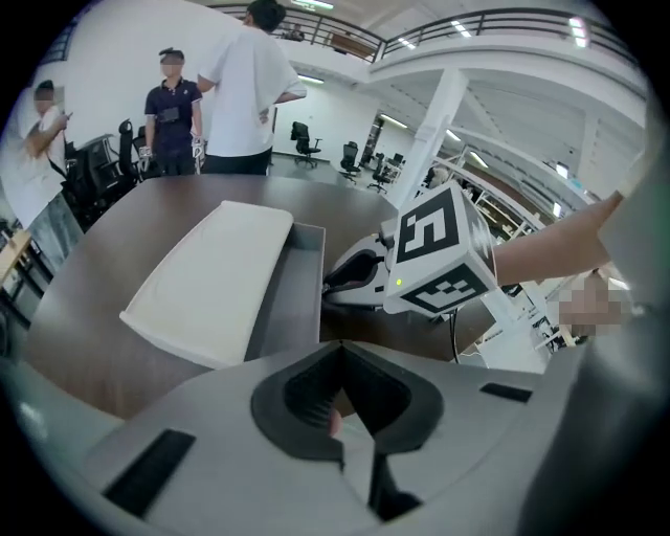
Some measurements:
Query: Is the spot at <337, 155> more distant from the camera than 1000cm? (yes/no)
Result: no
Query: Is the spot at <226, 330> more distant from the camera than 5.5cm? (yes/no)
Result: yes
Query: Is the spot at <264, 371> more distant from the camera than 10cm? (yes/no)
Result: no
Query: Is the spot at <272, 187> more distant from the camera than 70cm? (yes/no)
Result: no
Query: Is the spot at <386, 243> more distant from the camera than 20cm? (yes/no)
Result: no
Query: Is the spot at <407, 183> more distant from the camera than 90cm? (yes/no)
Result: yes
